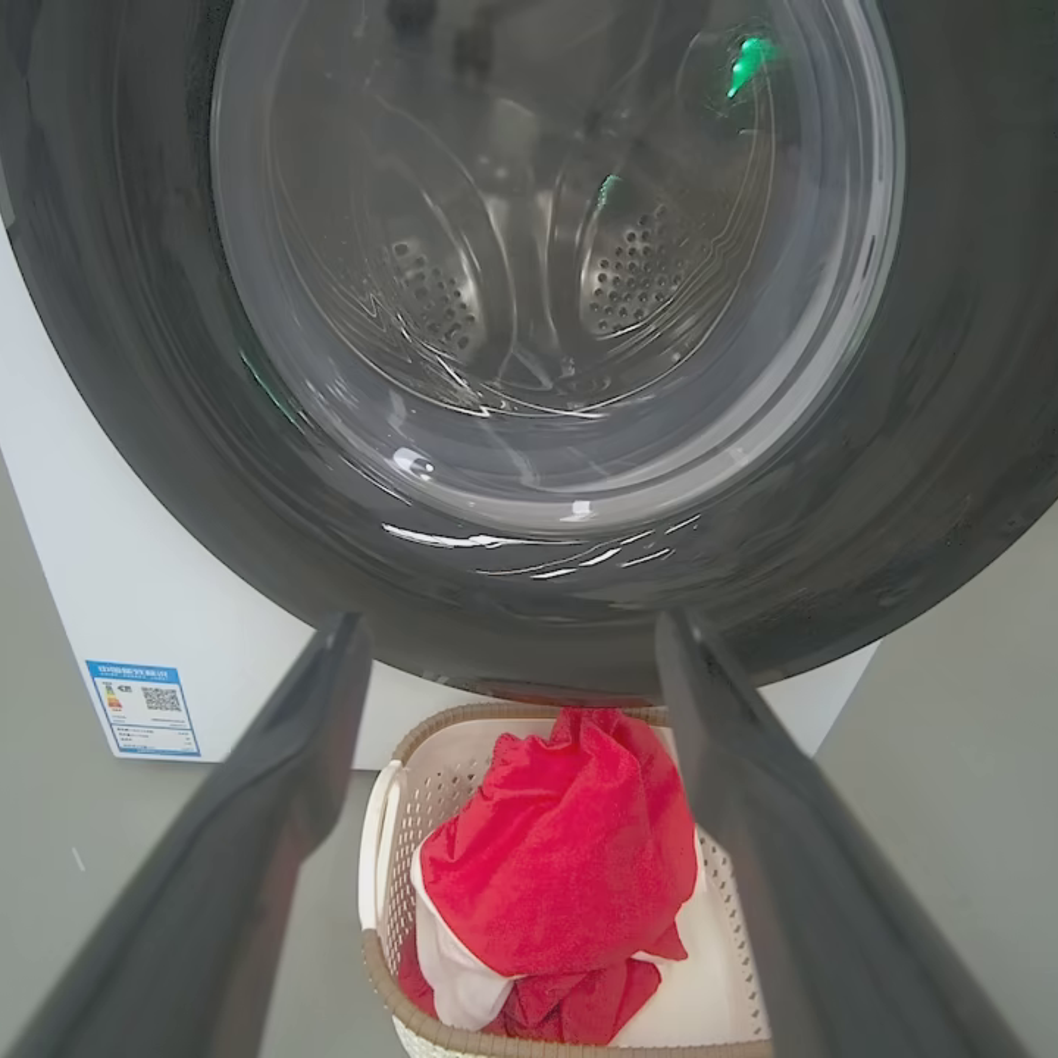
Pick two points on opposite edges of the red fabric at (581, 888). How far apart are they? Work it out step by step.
Real size ~ 22.7 cm
Opposite edges: (502, 736), (642, 1005)
Size in the image = sqrt((642 - 502)**2 + (1005 - 736)**2) = 303 px
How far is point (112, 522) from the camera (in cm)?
47.7
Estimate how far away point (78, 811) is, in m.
0.582
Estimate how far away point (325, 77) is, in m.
0.348
